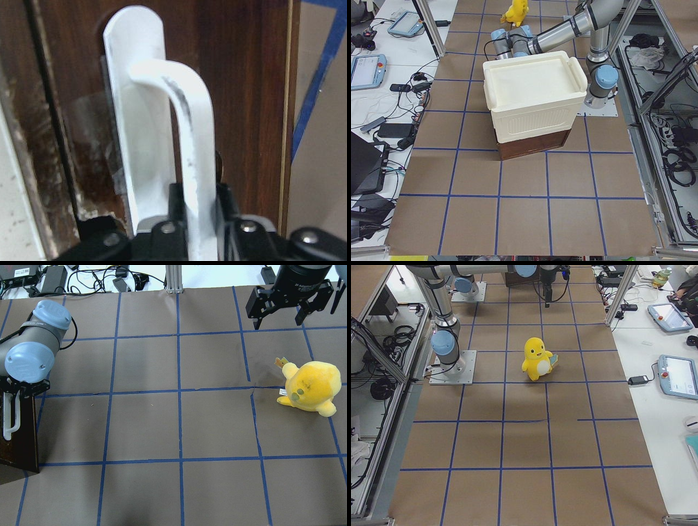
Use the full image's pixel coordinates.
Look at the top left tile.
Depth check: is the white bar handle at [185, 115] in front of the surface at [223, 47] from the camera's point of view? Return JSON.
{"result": true}
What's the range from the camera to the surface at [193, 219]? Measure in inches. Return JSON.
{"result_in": 5.2}
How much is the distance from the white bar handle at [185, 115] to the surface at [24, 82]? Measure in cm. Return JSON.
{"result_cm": 5.6}
